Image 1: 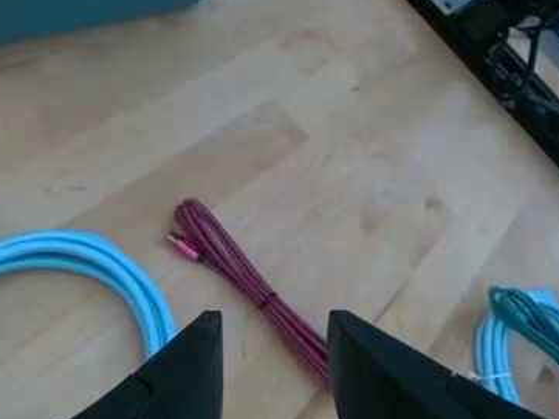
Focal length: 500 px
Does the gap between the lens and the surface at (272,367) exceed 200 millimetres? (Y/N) Y
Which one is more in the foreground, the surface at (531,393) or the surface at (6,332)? the surface at (6,332)
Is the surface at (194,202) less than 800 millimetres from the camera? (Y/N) Y
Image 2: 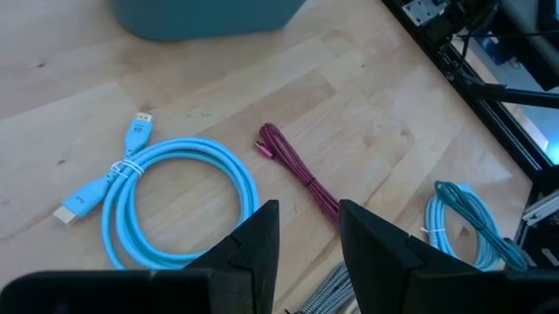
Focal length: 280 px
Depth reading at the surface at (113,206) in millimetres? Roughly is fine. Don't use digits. two hundred forty-three millimetres
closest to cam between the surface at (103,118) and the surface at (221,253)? the surface at (221,253)
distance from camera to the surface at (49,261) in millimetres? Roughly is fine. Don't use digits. two hundred nineteen millimetres
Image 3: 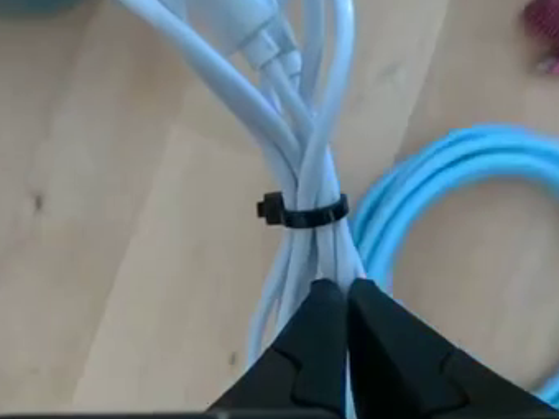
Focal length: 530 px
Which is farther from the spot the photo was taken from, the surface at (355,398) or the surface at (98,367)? the surface at (98,367)
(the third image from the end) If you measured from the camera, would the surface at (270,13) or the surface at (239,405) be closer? the surface at (239,405)
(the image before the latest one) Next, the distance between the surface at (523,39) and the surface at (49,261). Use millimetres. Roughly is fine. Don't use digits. one thousand eleven millimetres
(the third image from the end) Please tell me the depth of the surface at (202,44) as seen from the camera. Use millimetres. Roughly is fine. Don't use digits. four hundred twenty-six millimetres
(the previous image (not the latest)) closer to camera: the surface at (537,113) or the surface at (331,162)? the surface at (331,162)
